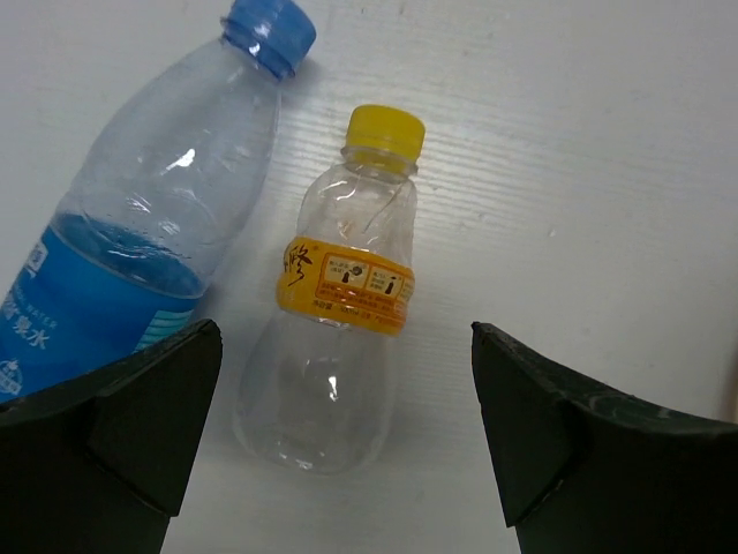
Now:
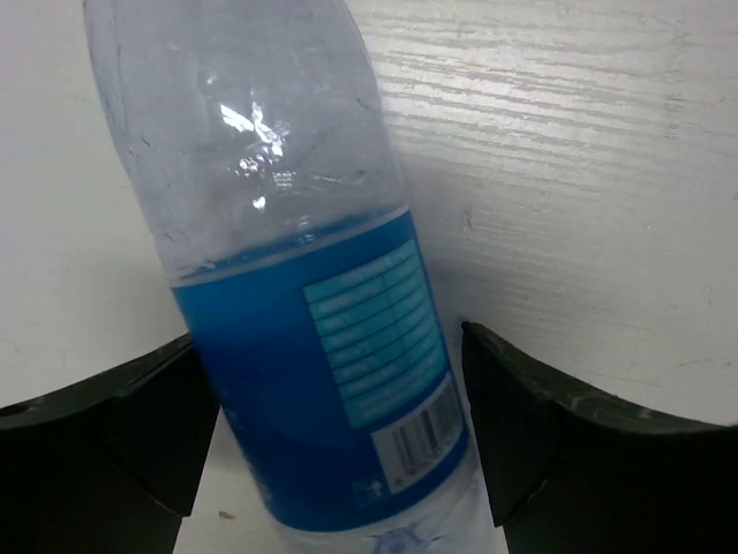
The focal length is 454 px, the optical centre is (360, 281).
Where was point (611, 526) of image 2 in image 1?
on the gripper
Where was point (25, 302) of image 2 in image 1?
out of view
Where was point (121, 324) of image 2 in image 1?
out of view
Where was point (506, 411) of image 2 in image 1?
on the gripper
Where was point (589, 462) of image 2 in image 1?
on the gripper
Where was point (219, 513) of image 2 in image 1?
hidden
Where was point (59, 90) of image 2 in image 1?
out of view
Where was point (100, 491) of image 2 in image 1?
on the gripper
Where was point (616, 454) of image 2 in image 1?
on the gripper
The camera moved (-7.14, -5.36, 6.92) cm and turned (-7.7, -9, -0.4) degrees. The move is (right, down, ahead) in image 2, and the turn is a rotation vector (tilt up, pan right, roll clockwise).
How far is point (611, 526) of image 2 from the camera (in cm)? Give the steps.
Same point in image 1: it moves with the camera, so can't triangulate
Estimated depth ≈ 6.2 cm
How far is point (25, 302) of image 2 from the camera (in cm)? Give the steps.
Same point in image 1: out of view, so can't triangulate
Estimated depth ≈ 16.8 cm
